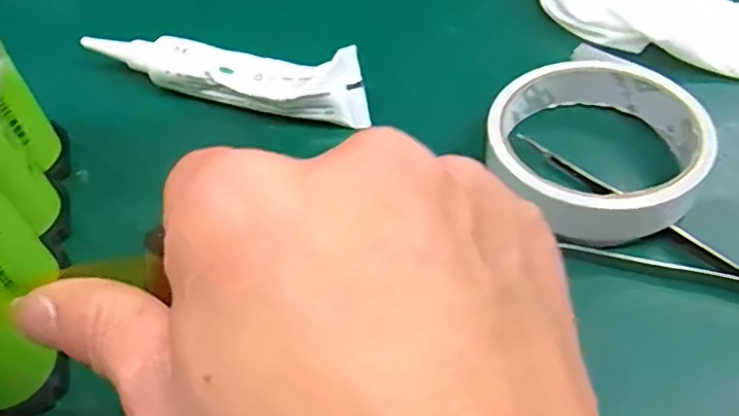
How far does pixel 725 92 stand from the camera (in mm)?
303

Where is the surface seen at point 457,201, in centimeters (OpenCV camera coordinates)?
(1.6, -0.1, 11.3)

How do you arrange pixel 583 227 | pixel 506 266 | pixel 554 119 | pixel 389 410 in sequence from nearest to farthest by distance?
pixel 389 410
pixel 506 266
pixel 583 227
pixel 554 119

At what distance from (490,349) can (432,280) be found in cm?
1.5

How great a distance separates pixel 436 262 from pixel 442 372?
18 mm

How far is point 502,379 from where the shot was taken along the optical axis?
4.03 inches

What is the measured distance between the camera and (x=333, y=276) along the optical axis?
0.10 meters

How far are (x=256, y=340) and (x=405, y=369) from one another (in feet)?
0.08

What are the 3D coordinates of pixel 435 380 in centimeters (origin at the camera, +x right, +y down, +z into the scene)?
(1.0, 2.7, 9.5)

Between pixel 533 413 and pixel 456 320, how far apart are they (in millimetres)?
21

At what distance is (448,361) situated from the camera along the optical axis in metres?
0.10

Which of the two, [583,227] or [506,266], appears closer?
[506,266]

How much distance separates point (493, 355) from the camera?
103 mm

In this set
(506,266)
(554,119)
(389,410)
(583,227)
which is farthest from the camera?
(554,119)

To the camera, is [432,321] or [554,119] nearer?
[432,321]

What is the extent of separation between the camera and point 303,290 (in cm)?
9.6

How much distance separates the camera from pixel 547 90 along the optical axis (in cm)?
28.9

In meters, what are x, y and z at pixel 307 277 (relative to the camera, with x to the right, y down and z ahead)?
(-0.010, 0.011, 0.096)

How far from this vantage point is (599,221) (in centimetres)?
25.0

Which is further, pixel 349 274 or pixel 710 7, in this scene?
pixel 710 7

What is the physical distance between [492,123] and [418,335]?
18.3 centimetres

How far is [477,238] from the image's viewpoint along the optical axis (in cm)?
11.3

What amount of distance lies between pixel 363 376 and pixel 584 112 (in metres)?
0.24
